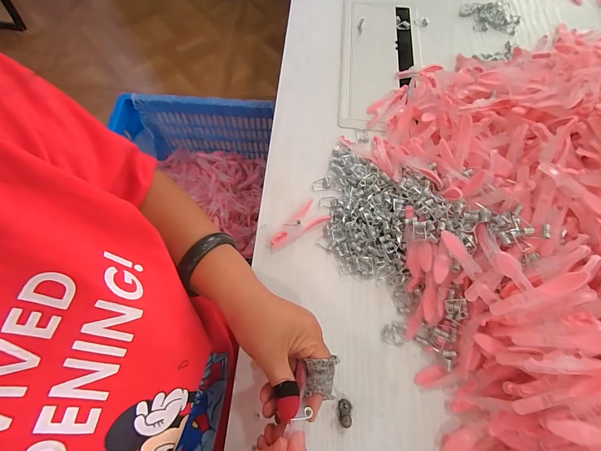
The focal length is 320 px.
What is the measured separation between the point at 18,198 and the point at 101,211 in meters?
0.053

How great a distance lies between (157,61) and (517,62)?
1542 mm

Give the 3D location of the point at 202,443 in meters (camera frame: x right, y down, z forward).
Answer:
(-0.108, 0.241, 0.355)

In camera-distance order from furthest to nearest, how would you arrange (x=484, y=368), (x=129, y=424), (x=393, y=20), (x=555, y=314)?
(x=393, y=20)
(x=484, y=368)
(x=555, y=314)
(x=129, y=424)

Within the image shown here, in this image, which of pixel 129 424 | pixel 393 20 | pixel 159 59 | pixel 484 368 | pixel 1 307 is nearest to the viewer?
pixel 1 307

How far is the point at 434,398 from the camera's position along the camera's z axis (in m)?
0.329

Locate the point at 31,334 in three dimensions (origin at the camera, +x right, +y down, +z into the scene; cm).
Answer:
(-16.2, 6.5, 19.3)

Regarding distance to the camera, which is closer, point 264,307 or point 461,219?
point 264,307

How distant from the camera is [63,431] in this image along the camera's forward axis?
0.202 meters

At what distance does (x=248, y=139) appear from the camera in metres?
1.048

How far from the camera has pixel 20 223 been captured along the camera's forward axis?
0.186 metres

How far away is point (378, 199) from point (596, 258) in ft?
0.681

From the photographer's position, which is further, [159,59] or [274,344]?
[159,59]

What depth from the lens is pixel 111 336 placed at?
0.228m

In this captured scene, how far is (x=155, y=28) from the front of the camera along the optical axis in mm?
1595

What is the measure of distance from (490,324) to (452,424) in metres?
0.107

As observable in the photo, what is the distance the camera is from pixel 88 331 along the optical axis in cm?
21.8

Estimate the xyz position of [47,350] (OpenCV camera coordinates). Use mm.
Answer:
(-158, 78, 200)

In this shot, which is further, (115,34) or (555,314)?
(115,34)

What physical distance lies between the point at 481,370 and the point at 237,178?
2.887ft

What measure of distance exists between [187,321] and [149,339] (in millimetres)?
46

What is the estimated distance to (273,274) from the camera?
0.376 metres

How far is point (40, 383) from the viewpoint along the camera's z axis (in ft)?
0.647
